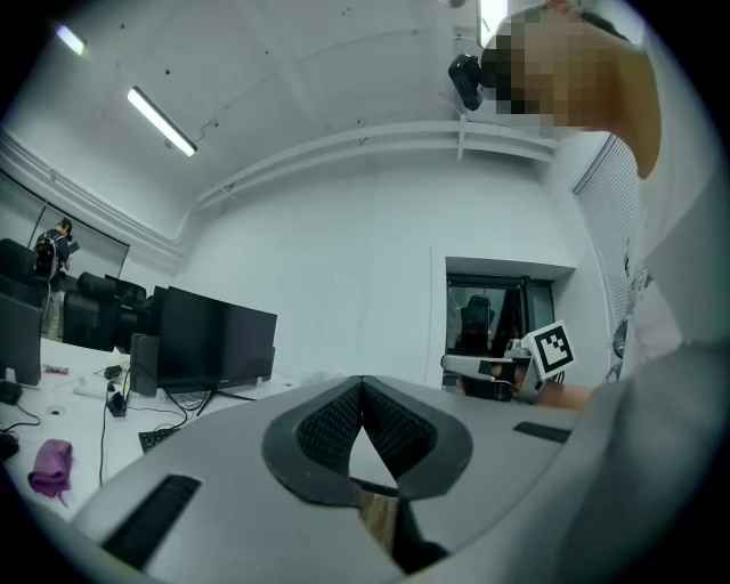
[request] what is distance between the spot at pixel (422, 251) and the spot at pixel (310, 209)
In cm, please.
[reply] 128 centimeters
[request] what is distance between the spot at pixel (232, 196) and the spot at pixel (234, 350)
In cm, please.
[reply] 254 centimeters
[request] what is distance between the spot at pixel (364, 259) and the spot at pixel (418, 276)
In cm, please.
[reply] 45 centimeters
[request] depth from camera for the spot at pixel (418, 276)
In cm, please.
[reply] 122 centimeters
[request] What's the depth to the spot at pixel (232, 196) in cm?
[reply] 201 centimeters
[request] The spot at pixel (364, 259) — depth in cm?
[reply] 138 centimeters
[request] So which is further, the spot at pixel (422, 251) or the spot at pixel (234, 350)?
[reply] The spot at pixel (422, 251)
